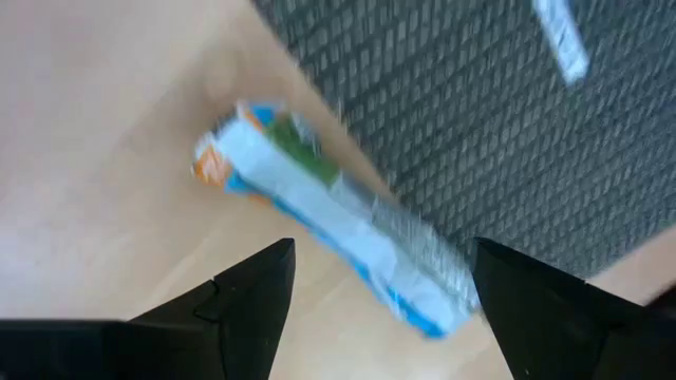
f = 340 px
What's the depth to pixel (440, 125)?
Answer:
The depth is 5.5 in.
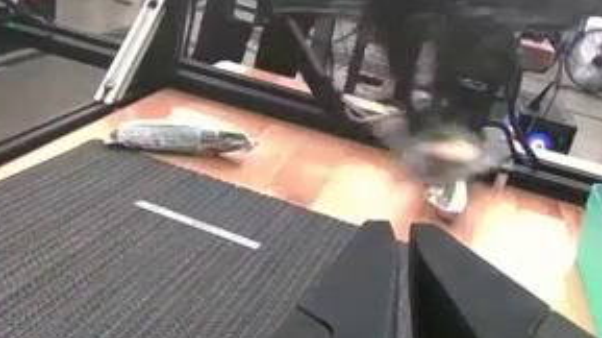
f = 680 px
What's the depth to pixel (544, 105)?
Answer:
The depth is 109.7 in.
